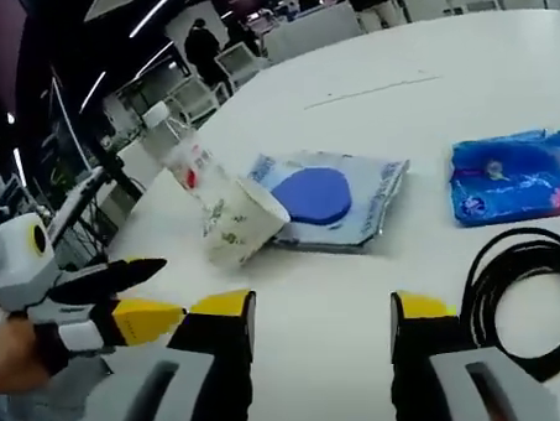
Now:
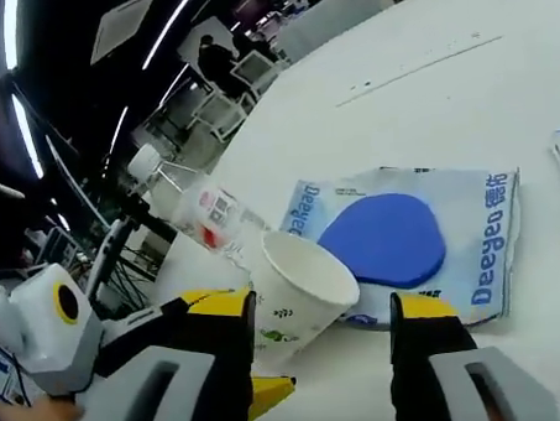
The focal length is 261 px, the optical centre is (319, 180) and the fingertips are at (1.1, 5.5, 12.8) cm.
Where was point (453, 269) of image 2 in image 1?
[354, 214]
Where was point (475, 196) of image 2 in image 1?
[376, 173]
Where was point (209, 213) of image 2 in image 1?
[195, 159]
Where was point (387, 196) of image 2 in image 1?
[320, 169]
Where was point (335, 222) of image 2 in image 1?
[283, 182]
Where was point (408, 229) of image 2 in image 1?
[329, 189]
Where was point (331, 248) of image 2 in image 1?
[278, 197]
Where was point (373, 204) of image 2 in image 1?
[310, 173]
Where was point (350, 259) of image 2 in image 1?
[287, 204]
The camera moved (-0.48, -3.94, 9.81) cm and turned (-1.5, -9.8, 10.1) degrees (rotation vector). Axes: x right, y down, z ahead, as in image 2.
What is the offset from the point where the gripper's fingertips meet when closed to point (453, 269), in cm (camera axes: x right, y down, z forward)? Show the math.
Match in image 1: (354, 214)
Lens distortion: too large to triangulate
Depth by eye ≈ 14.0 cm
Right of the camera ≈ 8.3 cm
Down from the camera ≈ 5.5 cm
From the fingertips = (right, down, depth) − fingertips = (8.3, 5.5, 14.0) − (1.1, 5.5, 12.8) = (7.2, 0.0, 1.2) cm
If I closed now, would that point be between the fingertips? no
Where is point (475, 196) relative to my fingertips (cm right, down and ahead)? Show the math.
Match in image 1: (376, 173)
Lens distortion: too large to triangulate
Depth by eye ≈ 15.4 cm
Right of the camera ≈ 10.5 cm
Down from the camera ≈ 1.1 cm
From the fingertips = (right, down, depth) − fingertips = (10.5, 1.1, 15.4) − (1.1, 5.5, 12.8) = (9.4, -4.4, 2.6) cm
If I closed now, would that point be between the fingertips? no
